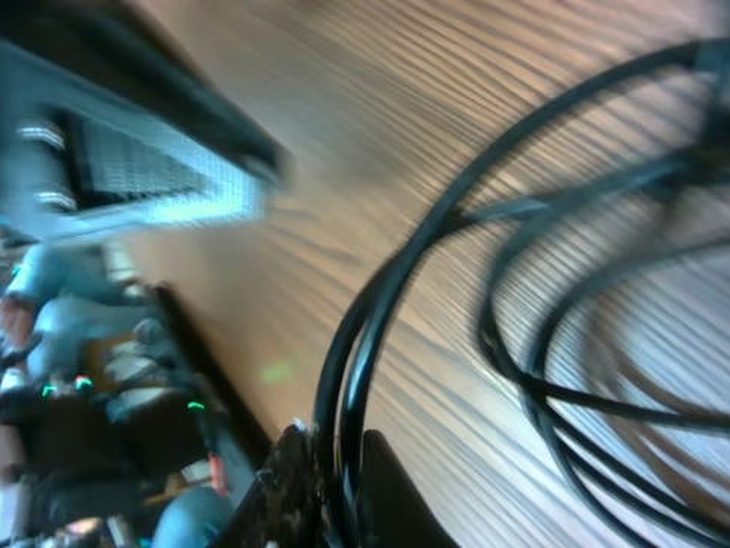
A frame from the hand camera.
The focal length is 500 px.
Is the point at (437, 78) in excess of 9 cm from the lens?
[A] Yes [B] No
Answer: A
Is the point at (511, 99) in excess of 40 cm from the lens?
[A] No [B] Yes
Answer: A
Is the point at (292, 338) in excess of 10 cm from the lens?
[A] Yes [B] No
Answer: A
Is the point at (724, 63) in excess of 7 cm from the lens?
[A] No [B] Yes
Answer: B
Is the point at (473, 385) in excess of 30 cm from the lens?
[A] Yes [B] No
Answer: B
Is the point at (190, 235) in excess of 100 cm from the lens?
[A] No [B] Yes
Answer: A
